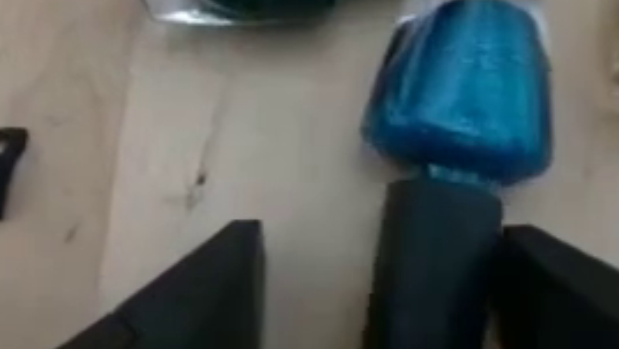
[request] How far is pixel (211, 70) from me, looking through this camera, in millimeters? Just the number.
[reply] 107
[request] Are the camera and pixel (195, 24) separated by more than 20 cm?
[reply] No.
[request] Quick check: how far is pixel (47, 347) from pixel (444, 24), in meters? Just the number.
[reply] 0.068
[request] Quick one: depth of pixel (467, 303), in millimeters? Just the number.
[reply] 94
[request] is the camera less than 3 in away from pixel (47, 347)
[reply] No.
